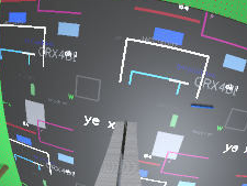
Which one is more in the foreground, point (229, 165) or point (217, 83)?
Closer: point (217, 83)
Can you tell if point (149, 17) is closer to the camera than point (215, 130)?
Yes.
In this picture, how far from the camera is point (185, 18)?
27.3cm or so.
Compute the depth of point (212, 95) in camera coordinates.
The depth is 30.9cm.
